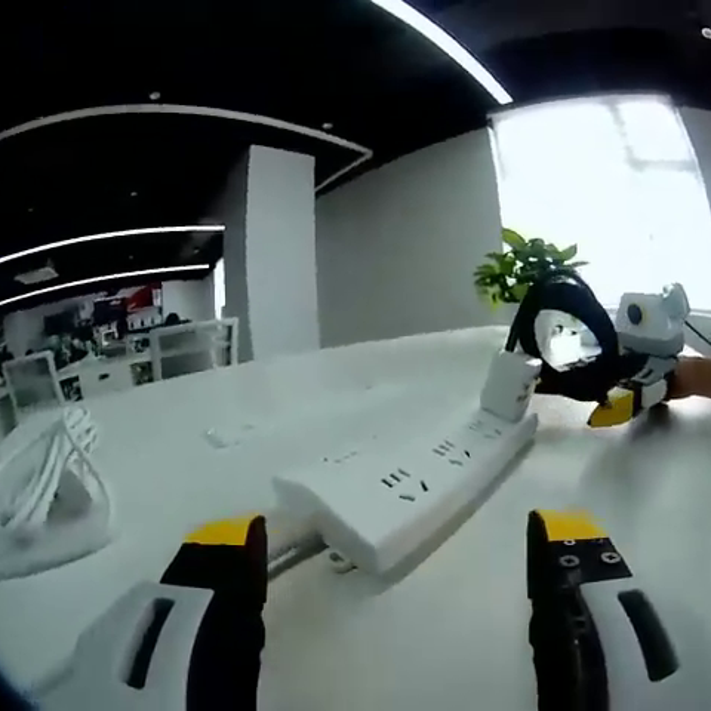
**Which way in the image should the green plant be dragged so it ends up nearer the power strip, right or left?**
left

**Flicking between left and right images of a stereo camera here, which would appear to jump less: the power strip or the green plant?**
the green plant

**To centre the charger, which direction would be productive to pan, left or right?**
right

**If someone said the green plant is to the right of the power strip in this photo, would they be wrong?**
no

**If the hand sits mid-frame, which side of it, right or left, has less room to spare because of the charger?**
right

**If this picture were rotated 90 degrees counterclockwise, which of the power strip or the green plant would be further left?**
the green plant

